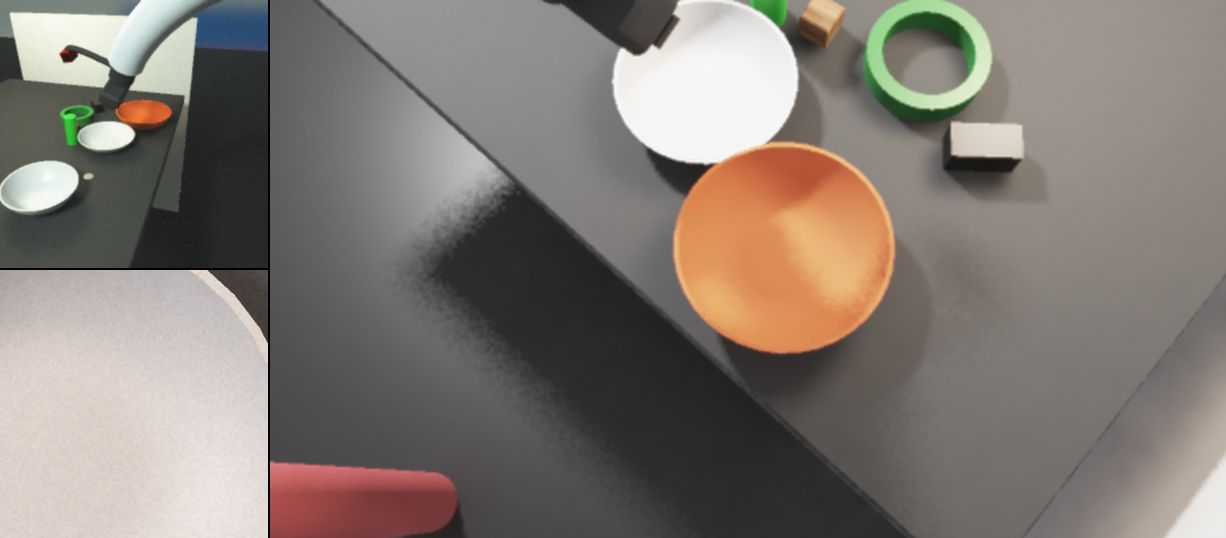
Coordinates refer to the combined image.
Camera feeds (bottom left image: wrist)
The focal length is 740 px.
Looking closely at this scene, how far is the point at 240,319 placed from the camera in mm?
218

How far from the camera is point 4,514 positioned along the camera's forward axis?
0.752 feet

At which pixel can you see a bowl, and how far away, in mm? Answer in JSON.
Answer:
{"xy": [44, 471], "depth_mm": 232}

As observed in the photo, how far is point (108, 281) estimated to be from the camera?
219 millimetres

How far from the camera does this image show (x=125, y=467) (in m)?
0.241
